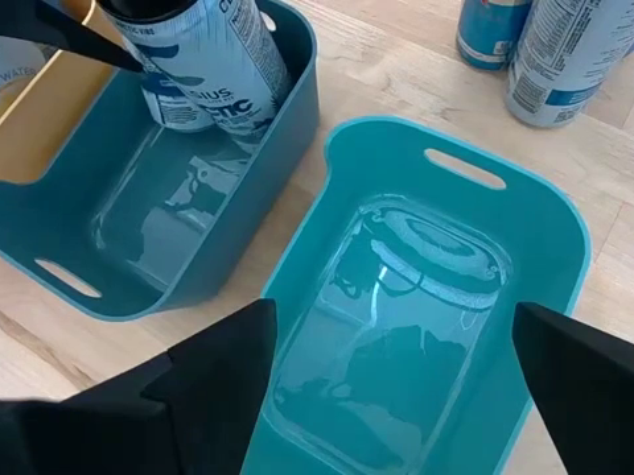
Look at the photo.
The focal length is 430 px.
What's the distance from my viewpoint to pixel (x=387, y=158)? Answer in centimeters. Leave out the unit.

25.2

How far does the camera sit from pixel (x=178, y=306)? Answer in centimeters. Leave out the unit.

25.2

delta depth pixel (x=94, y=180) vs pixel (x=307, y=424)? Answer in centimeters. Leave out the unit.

5.5

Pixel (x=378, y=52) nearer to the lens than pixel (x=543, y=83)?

No

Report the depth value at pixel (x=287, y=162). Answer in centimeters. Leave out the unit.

28.6

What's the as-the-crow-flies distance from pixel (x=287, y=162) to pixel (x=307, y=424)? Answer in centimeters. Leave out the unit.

16.8

